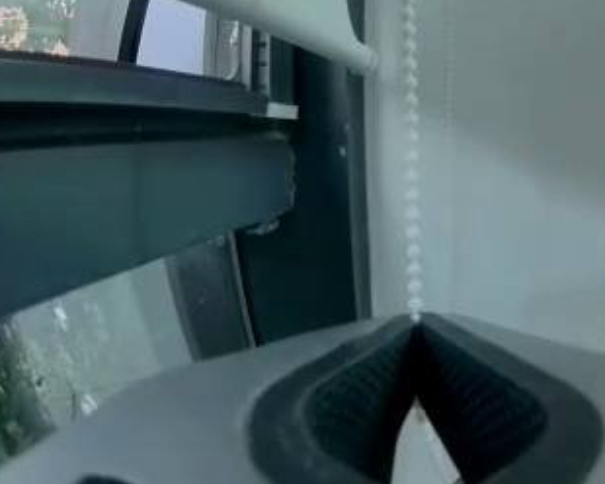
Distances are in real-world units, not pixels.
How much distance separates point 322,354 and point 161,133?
0.136 metres

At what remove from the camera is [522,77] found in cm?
14.9

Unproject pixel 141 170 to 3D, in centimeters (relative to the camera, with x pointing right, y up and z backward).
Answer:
(-8.4, 3.2, -15.1)

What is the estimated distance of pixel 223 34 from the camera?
240 millimetres

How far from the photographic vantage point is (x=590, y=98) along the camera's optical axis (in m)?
0.124

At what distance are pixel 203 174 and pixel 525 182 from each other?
0.226m

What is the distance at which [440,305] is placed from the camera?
0.829 ft

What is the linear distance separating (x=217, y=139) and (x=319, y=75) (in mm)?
95

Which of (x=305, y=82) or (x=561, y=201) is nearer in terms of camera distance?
(x=561, y=201)

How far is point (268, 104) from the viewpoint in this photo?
0.191 metres

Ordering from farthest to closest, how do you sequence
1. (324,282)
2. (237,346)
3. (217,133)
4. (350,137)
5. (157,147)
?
(237,346) > (324,282) > (350,137) > (217,133) > (157,147)

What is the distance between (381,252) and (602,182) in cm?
19.8

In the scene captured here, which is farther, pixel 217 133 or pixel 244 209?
pixel 244 209

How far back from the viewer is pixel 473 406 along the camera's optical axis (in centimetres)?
7.6

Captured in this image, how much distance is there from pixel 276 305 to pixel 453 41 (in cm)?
29.4

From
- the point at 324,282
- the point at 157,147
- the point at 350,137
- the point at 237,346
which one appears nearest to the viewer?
the point at 157,147

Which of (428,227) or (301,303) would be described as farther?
(301,303)

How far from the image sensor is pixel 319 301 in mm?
281

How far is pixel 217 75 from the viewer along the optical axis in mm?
265

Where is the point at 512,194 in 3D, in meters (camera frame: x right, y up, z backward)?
(0.157, 0.031, -0.183)

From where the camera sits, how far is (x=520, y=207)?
0.183 meters

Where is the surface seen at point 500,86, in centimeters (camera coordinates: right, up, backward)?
(14.1, 11.3, -16.1)

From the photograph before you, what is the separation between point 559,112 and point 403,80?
12.9 cm
